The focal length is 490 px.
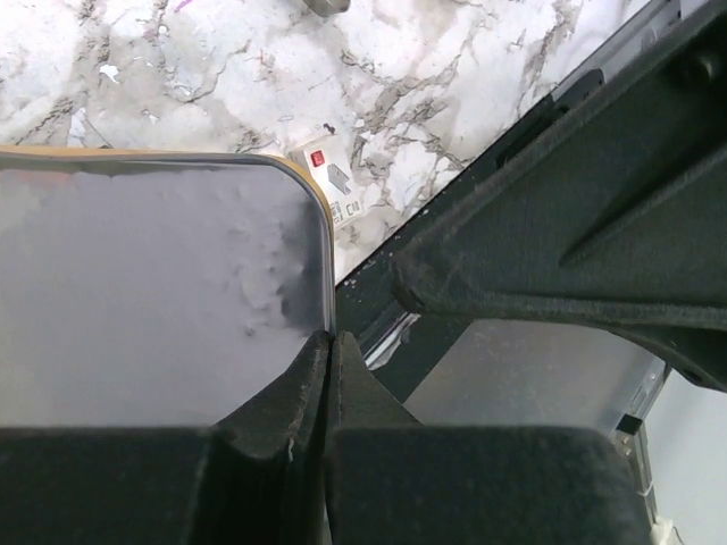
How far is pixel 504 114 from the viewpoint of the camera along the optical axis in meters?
0.439

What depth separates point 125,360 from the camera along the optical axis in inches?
7.03

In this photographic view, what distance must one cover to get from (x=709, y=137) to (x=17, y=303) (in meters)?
0.218

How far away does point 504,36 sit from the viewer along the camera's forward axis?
0.422 m

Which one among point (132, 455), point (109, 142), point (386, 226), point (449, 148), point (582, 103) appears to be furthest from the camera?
point (449, 148)

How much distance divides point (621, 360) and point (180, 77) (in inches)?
26.62

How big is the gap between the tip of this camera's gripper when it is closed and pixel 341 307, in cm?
19.9

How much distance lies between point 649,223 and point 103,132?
234 mm

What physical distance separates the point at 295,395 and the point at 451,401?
0.376 m

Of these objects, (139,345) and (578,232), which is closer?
(578,232)

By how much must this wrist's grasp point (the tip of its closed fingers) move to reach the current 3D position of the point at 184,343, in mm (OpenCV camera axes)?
(-55, 5, 28)

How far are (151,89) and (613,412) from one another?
72.0 cm

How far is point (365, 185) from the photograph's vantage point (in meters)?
0.346

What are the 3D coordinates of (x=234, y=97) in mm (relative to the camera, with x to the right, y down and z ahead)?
(-72, -98, 275)

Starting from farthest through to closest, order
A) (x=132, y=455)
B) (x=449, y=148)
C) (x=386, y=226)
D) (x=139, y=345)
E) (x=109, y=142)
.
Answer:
(x=449, y=148) > (x=386, y=226) > (x=109, y=142) > (x=139, y=345) > (x=132, y=455)

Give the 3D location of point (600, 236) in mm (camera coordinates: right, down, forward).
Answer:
(49, -7, 103)

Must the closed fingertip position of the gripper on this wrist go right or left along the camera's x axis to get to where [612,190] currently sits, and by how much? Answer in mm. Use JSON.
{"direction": "right", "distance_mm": 62}

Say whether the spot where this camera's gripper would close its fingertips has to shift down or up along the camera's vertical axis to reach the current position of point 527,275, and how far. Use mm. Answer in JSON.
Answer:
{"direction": "up", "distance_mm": 20}

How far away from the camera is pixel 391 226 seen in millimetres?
369

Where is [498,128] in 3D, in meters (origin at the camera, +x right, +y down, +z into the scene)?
(0.119, -0.127, 0.436)

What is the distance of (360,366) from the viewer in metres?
0.111

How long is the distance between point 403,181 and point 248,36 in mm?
149

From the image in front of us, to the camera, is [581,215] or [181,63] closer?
[581,215]

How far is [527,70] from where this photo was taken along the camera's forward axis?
45.1 cm

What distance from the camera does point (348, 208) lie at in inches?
12.55

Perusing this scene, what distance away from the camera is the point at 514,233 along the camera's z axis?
10.7 cm
